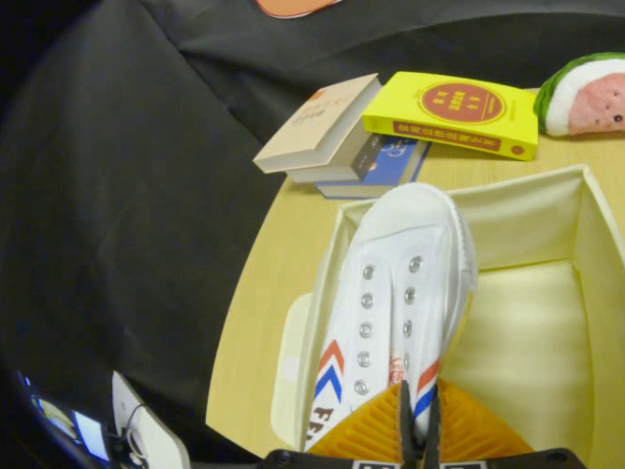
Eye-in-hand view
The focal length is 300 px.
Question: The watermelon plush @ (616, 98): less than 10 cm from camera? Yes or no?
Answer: no

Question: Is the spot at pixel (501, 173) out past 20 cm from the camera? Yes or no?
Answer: yes

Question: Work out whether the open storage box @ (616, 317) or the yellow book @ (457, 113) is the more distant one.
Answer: the yellow book

